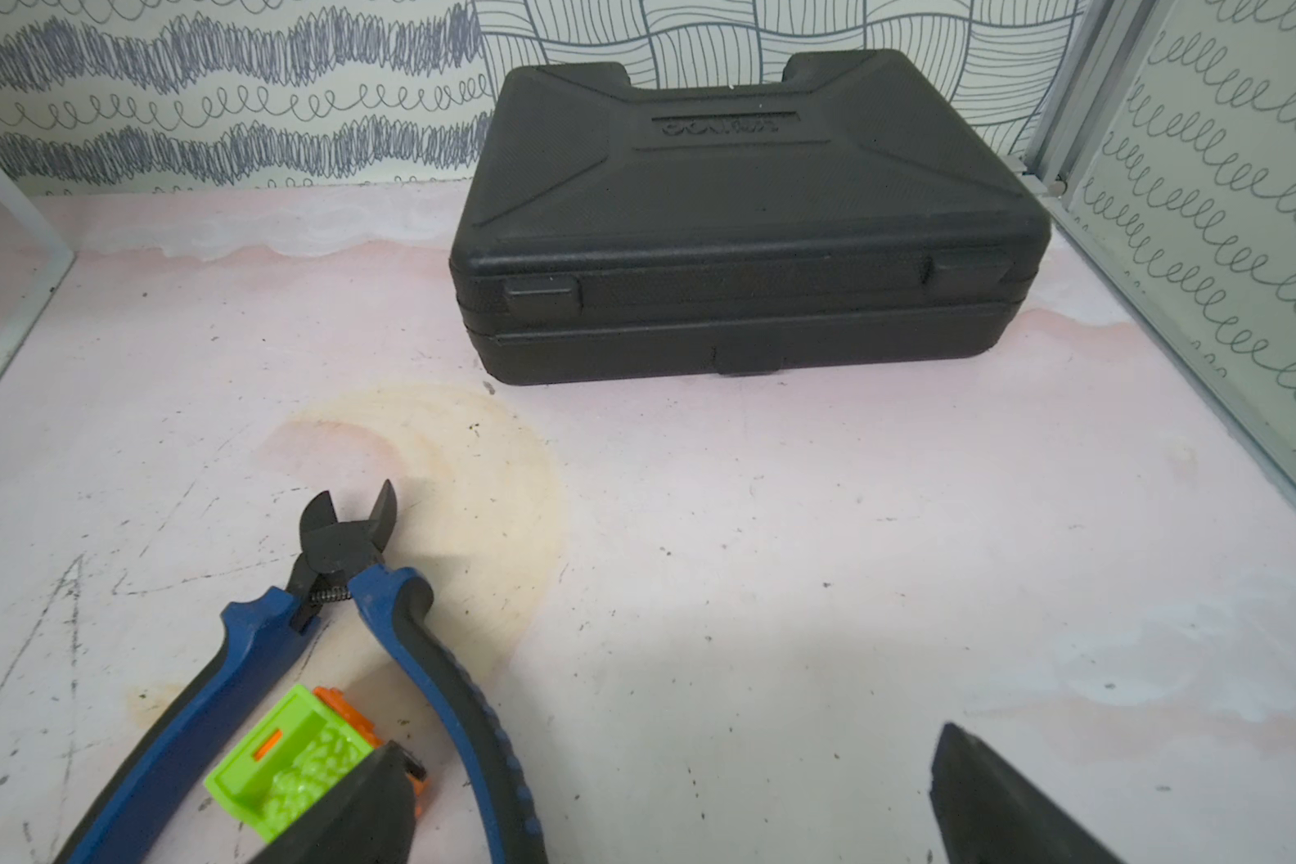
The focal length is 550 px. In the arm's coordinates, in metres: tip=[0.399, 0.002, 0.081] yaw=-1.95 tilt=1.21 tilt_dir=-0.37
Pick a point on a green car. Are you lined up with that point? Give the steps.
Green car: at (289, 762)
Where the gripper would land if lowered vertically: (672, 845)
Error right in the image: about -0.091 m
Error up in the image: about 0.010 m
Image right, in the arm's axes = (cos(yaw), sin(yaw)) = (cos(-1.95), sin(-1.95)) = (-0.370, -0.929)
Image up, in the arm's axes = (-sin(yaw), cos(yaw)) = (0.929, -0.370)
Move = error right * image right + error up * image up = -0.091 * (-0.370, -0.929) + 0.010 * (0.929, -0.370) = (0.043, 0.081) m
New position = tip + move = (0.399, 0.002) + (0.043, 0.081) = (0.442, 0.083) m
Distance to move = sqrt(0.043^2 + 0.081^2) = 0.092 m
Lined up (within 0.02 m)? 0.092 >= 0.02, so no
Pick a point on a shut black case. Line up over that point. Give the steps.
Shut black case: at (740, 215)
Where the gripper would land if lowered vertically: (672, 845)
Error right in the image: about 0.025 m
Error up in the image: about 0.179 m
Image right, in the arm's axes = (cos(yaw), sin(yaw)) = (cos(-1.95), sin(-1.95)) = (-0.370, -0.929)
Image up, in the arm's axes = (-sin(yaw), cos(yaw)) = (0.929, -0.370)
Move = error right * image right + error up * image up = 0.025 * (-0.370, -0.929) + 0.179 * (0.929, -0.370) = (0.157, -0.089) m
New position = tip + move = (0.399, 0.002) + (0.157, -0.089) = (0.556, -0.087) m
Distance to move = sqrt(0.157^2 + (-0.089)^2) = 0.180 m
Lined up to begin with (within 0.02 m)? 0.180 >= 0.02, so no
